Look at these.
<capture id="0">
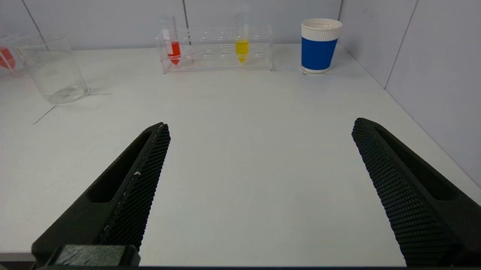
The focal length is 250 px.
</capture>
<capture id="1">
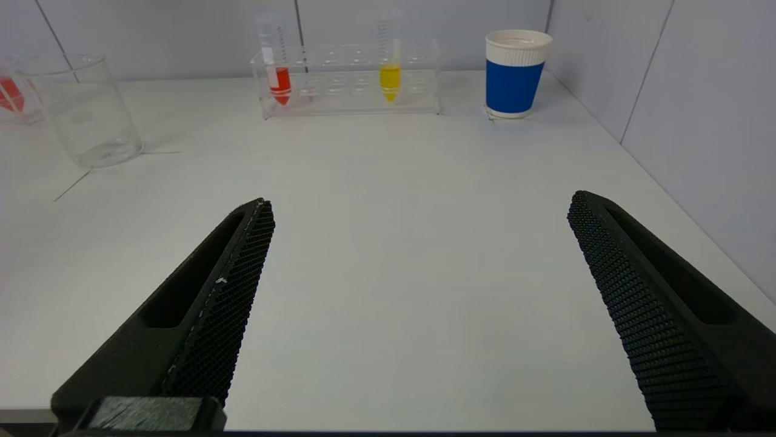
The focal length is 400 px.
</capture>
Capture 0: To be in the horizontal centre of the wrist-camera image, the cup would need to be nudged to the left.
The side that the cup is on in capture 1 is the right.
